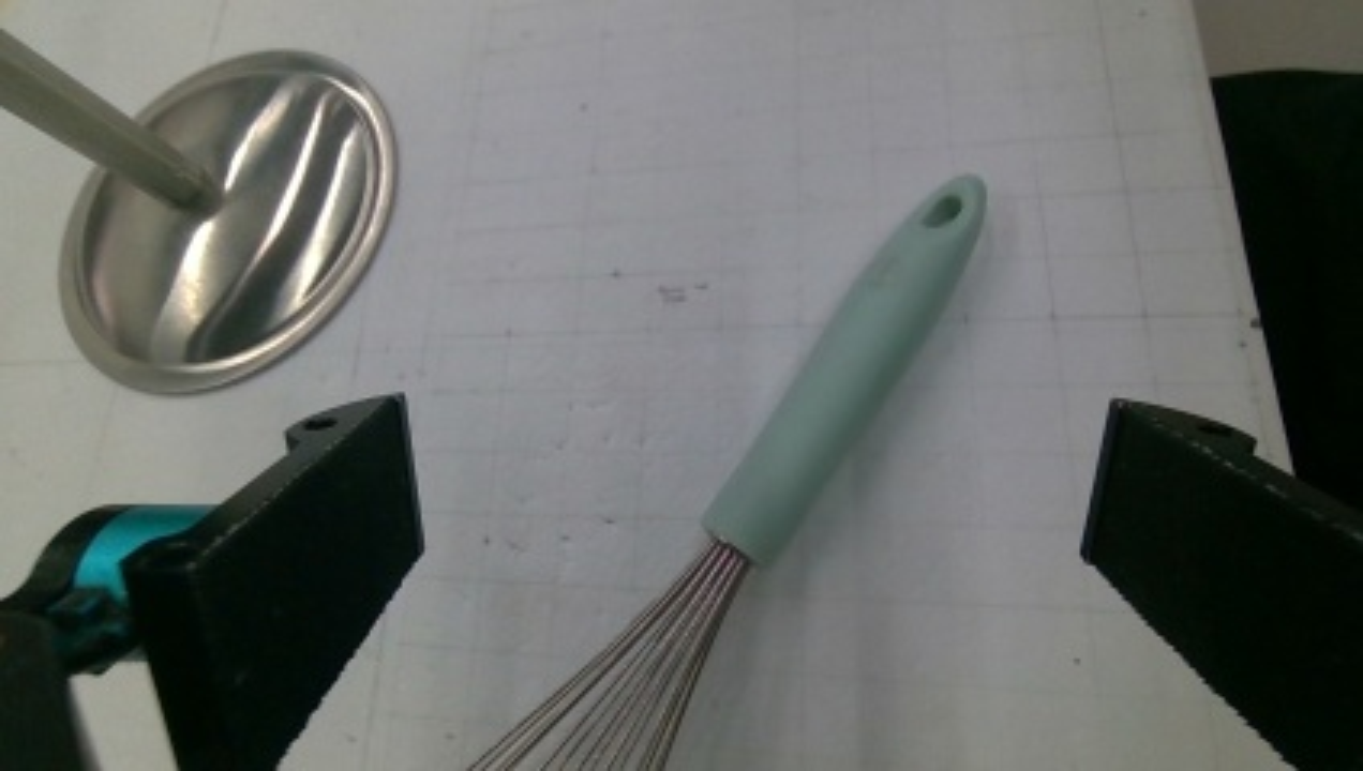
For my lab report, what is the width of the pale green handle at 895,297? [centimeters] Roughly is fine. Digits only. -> 2
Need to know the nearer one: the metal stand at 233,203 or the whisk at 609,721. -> whisk
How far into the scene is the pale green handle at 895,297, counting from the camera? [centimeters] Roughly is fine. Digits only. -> 19
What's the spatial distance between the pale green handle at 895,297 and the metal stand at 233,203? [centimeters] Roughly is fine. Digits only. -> 24
